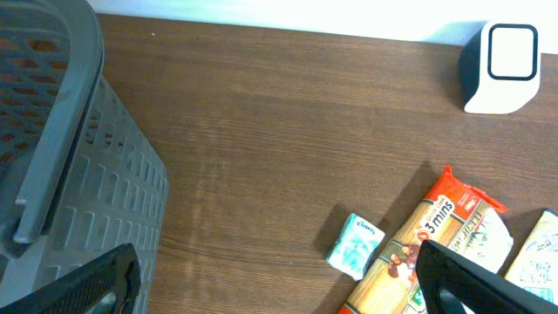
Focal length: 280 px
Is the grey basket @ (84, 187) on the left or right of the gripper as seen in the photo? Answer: left
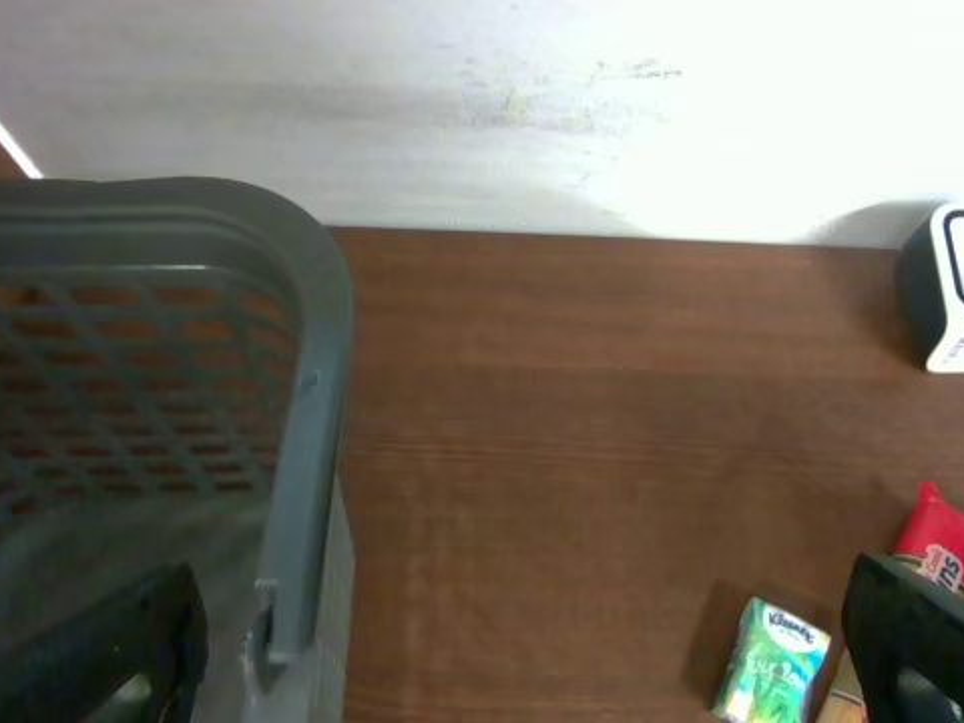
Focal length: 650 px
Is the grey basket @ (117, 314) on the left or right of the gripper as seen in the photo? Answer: left
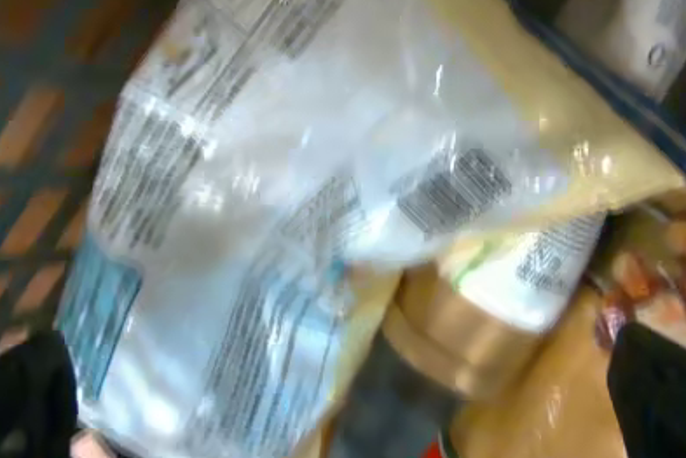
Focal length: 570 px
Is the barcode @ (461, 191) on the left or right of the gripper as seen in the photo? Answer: right
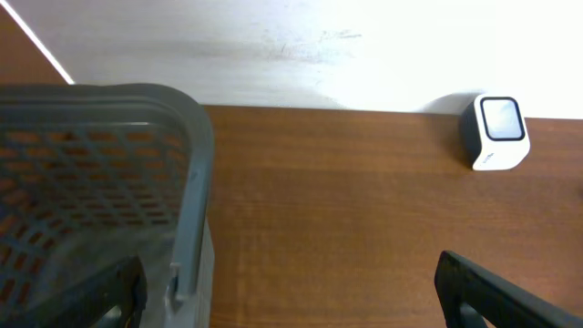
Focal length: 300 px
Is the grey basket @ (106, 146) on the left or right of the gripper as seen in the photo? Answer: left
